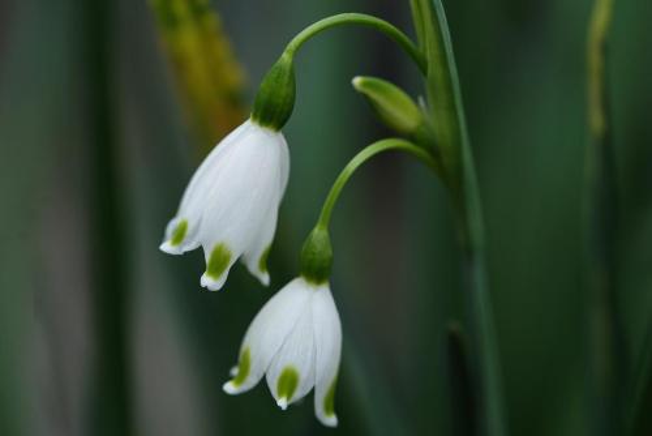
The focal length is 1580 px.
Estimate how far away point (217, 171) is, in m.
0.16
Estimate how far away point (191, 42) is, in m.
0.21
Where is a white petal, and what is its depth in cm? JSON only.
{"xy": [243, 195], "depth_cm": 16.1}
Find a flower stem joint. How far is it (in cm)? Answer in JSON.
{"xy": [275, 94], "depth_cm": 16.0}
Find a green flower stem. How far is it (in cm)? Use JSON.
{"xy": [360, 22], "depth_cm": 15.9}
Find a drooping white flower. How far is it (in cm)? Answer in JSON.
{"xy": [232, 204], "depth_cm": 16.1}
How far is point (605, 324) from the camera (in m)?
0.20
